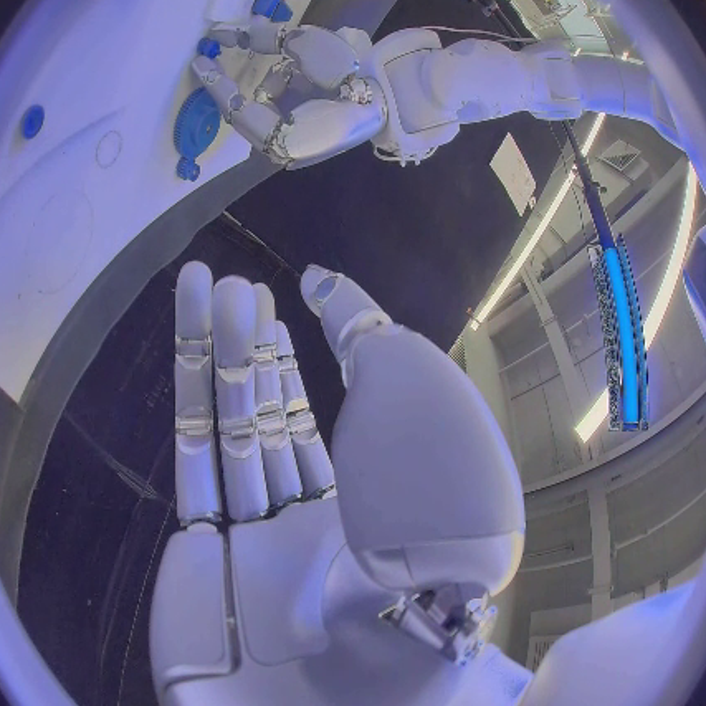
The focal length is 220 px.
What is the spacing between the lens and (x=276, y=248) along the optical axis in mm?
885

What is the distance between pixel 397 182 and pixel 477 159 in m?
0.404

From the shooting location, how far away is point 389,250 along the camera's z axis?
3.067ft

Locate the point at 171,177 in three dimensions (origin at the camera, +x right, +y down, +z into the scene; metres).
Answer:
(-0.182, -0.146, 0.154)

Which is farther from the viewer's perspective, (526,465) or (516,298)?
(516,298)

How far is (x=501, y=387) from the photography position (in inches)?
100.48

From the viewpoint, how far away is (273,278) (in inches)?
32.80

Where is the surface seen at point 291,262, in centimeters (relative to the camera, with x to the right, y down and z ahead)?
(-26.2, -31.6, 91.3)

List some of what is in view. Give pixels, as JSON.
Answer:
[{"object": "blue disc", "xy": [200, 121]}]

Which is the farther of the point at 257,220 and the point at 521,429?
the point at 521,429

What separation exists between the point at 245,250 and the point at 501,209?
3.855ft

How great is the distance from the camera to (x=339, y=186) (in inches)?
32.30

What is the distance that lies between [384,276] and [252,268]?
562mm

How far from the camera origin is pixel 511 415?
2.338 m

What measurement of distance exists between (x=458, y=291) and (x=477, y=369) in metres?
1.454

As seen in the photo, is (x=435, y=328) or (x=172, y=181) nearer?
(x=172, y=181)

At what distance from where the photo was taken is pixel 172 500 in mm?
470

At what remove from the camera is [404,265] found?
37.96 inches
